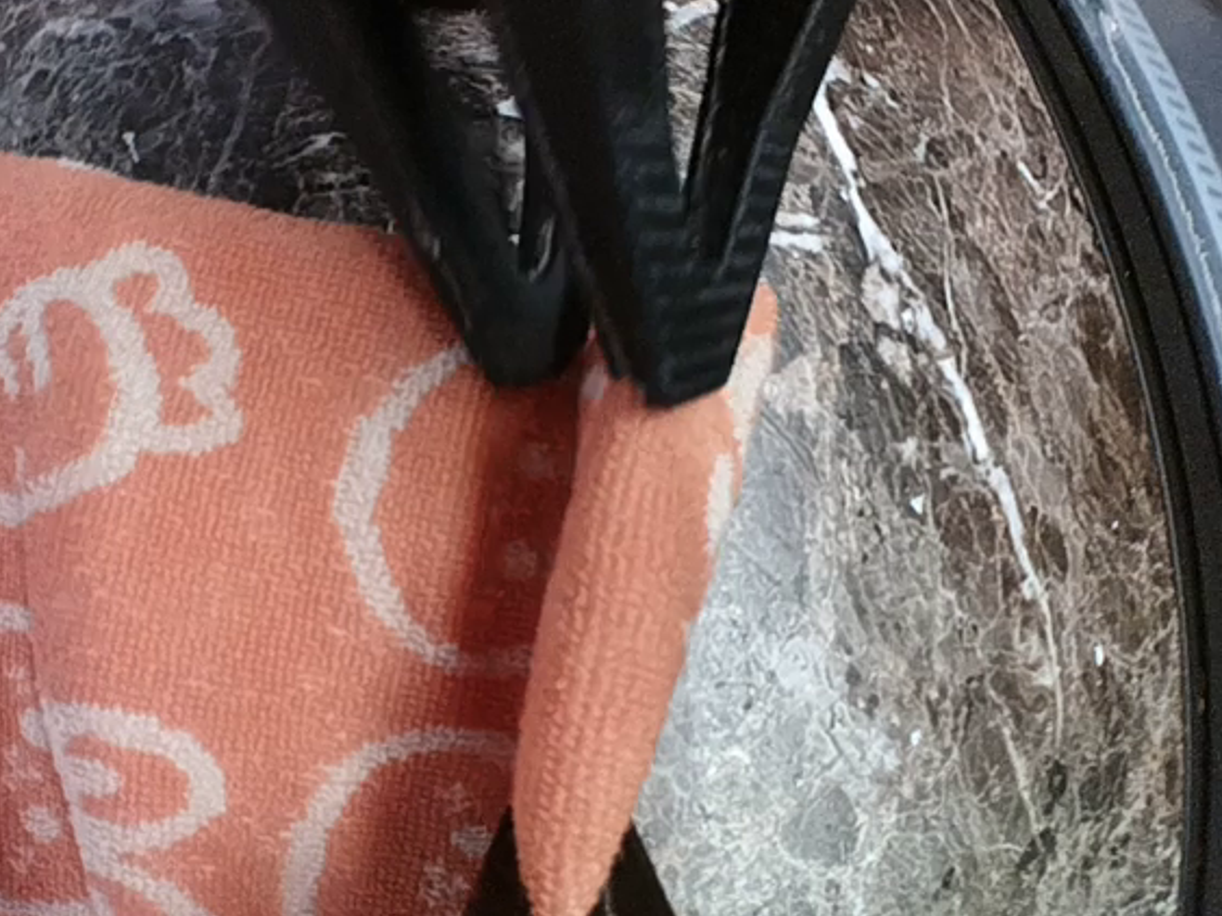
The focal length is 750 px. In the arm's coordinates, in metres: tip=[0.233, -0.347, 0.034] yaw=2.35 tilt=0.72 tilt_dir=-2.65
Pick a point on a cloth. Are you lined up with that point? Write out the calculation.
Cloth: pixel (252, 598)
Going straight down, the gripper lands at: (537, 801)
Offset right in the picture ≈ -0.043 m
Offset up in the picture ≈ 0.032 m
Picture right, in the arm's axes = (cos(yaw), sin(yaw)) = (cos(2.35), sin(2.35)) = (-0.703, 0.711)
Picture up, in the arm's axes = (-sin(yaw), cos(yaw)) = (-0.711, -0.703)
Move = offset right · picture right + offset up · picture up = -0.043 · (-0.703, 0.711) + 0.032 · (-0.711, -0.703) = (0.007, -0.053) m
New position = tip + move = (0.233, -0.347) + (0.007, -0.053) = (0.240, -0.400) m
Length of the move = √(0.007² + (-0.053)²) = 0.053 m
Lined up (within 0.02 m)? 0.053 ≥ 0.02, so no
